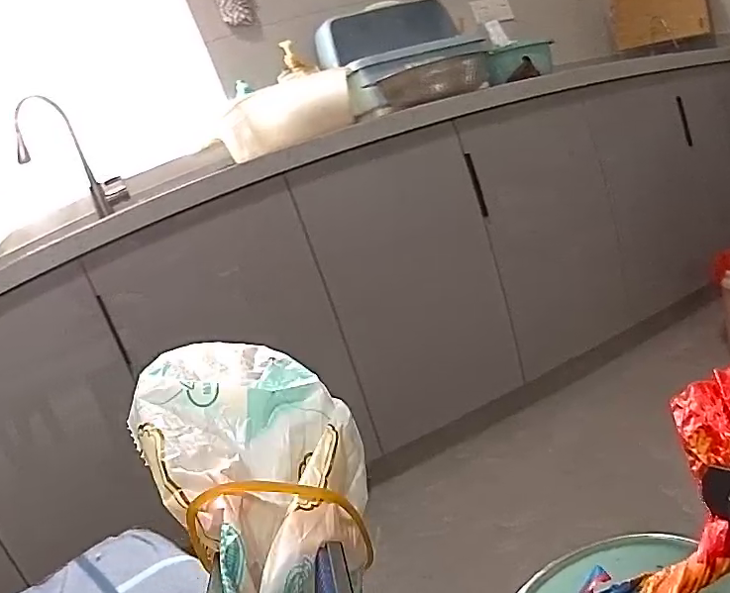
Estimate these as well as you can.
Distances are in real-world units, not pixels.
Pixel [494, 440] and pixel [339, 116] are 81 cm apart.
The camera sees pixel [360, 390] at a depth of 130 cm.
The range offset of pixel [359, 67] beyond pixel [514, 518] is 32 cm.
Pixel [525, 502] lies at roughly 116 cm from the camera.
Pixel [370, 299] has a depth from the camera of 129 cm.
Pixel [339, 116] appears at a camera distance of 126 cm.
